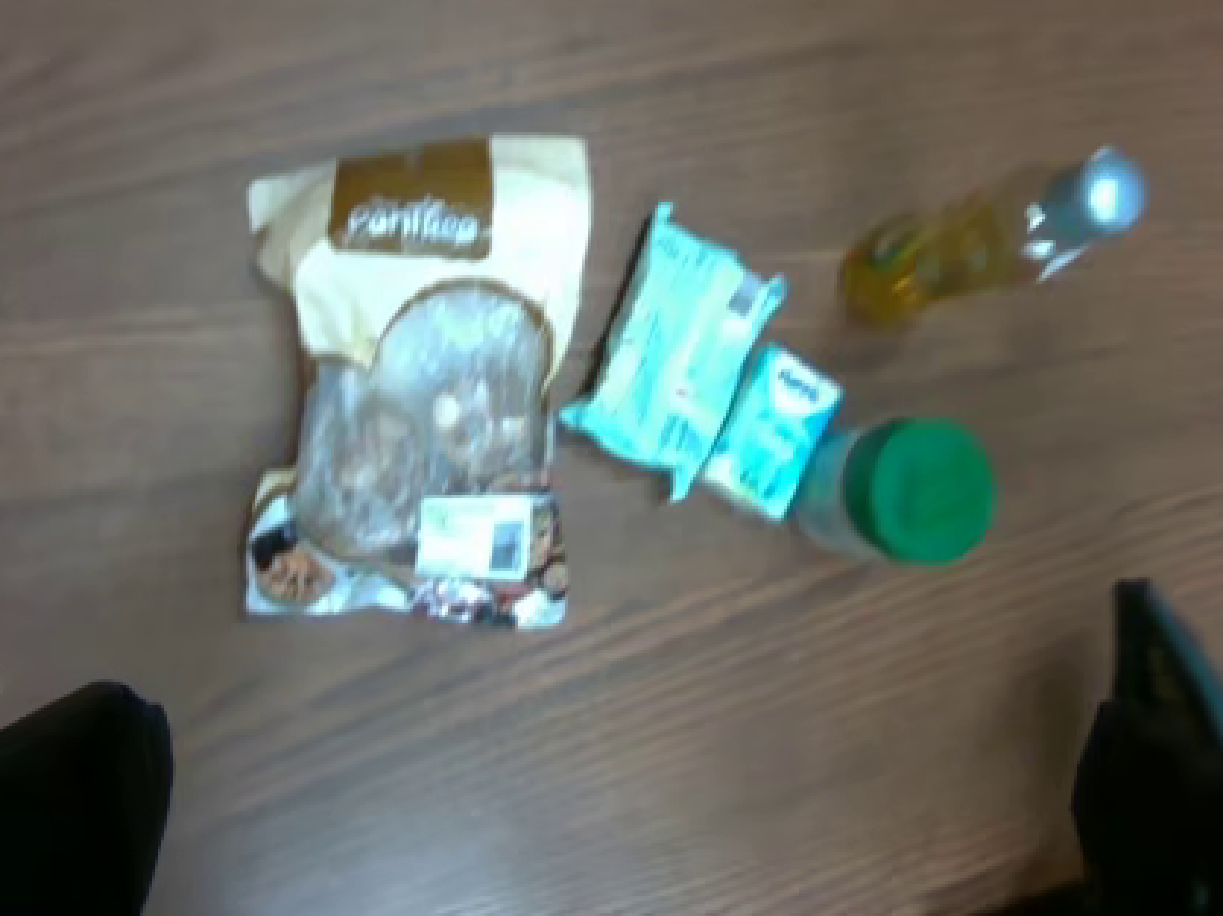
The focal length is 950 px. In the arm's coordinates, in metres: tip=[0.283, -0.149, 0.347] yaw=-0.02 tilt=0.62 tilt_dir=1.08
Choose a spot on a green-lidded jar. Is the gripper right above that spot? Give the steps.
Green-lidded jar: at (893, 501)
Going straight down, the gripper lands at: (374, 548)
Error right in the picture ≈ 0.219 m
Error up in the picture ≈ 0.021 m
Picture right, in the arm's axes = (cos(yaw), sin(yaw)) = (cos(-0.02), sin(-0.02)) = (1.000, -0.020)
Picture up, in the arm's axes = (-sin(yaw), cos(yaw)) = (0.020, 1.000)
Move = error right × picture right + error up × picture up = 0.219 × (1.000, -0.020) + 0.021 × (0.020, 1.000) = (0.219, 0.017) m
Goal = tip + move = (0.283, -0.149) + (0.219, 0.017) = (0.502, -0.132) m
Distance to move = √(0.219² + 0.017²) = 0.220 m
Lined up (within 0.02 m)? 0.220 ≥ 0.02, so no
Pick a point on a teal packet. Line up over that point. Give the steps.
Teal packet: at (700, 302)
Going straight down, the gripper lands at: (374, 548)
Error right in the picture ≈ 0.152 m
Error up in the picture ≈ 0.117 m
Picture right, in the arm's axes = (cos(yaw), sin(yaw)) = (cos(-0.02), sin(-0.02)) = (1.000, -0.020)
Picture up, in the arm's axes = (-sin(yaw), cos(yaw)) = (0.020, 1.000)
Move = error right × picture right + error up × picture up = 0.152 × (1.000, -0.020) + 0.117 × (0.020, 1.000) = (0.154, 0.114) m
Goal = tip + move = (0.283, -0.149) + (0.154, 0.114) = (0.437, -0.035) m
Distance to move = √(0.154² + 0.114²) = 0.192 m
Lined up already (within 0.02 m)? 0.192 ≥ 0.02, so no
